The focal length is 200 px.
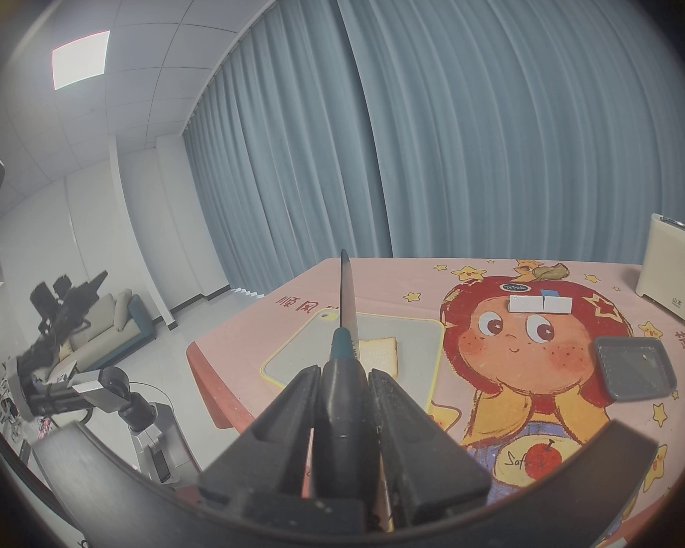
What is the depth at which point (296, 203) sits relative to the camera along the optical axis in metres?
1.48

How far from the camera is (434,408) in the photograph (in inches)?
6.82

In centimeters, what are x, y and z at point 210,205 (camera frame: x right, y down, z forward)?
(-191.4, -98.7, 241.9)

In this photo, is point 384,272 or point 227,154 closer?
point 384,272

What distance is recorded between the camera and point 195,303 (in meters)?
2.95

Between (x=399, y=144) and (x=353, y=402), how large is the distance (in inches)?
44.10

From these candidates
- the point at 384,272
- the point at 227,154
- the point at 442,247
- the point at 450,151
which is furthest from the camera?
the point at 227,154

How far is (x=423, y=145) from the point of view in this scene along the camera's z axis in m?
0.80

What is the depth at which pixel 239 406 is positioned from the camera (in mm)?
223

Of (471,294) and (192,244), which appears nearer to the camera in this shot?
(471,294)

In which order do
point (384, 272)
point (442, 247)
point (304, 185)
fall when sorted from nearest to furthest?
1. point (384, 272)
2. point (442, 247)
3. point (304, 185)

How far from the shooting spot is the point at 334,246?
1.42 metres

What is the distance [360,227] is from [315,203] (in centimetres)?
42.2

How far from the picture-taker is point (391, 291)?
43.3cm

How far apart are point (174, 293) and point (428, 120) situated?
3917 millimetres

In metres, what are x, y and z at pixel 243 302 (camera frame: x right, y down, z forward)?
(-1.348, 0.398, 2.500)

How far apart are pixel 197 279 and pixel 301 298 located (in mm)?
3328

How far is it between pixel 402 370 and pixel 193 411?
1.57 meters

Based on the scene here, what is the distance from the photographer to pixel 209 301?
289.1 centimetres

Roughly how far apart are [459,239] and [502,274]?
0.63 meters

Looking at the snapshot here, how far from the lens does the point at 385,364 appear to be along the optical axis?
0.790 feet

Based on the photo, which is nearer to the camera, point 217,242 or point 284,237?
point 284,237

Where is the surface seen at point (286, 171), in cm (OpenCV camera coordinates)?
(-44.3, -80.2, 139.3)
